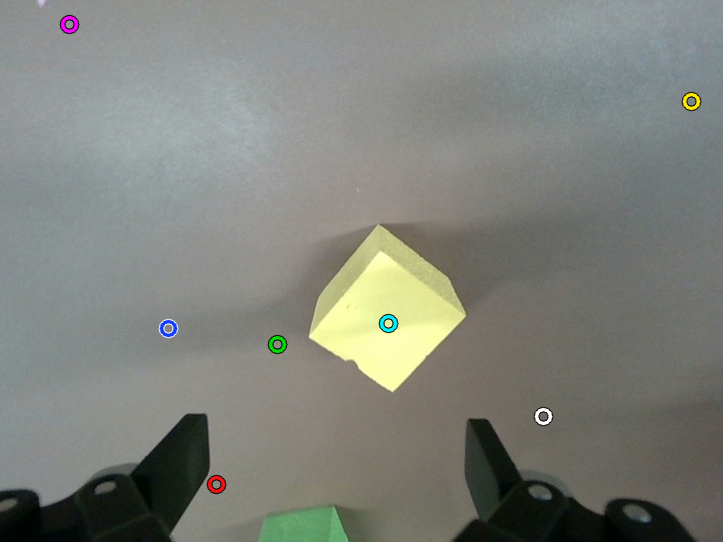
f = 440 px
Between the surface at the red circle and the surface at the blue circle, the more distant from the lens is the surface at the red circle.
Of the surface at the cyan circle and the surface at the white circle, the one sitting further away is the surface at the white circle.
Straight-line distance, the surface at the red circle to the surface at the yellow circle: 42 centimeters.
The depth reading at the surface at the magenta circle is 24 centimeters.
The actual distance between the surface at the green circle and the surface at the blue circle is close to 8 centimeters.
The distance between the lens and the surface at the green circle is 31 centimeters.
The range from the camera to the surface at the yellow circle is 25 centimeters.
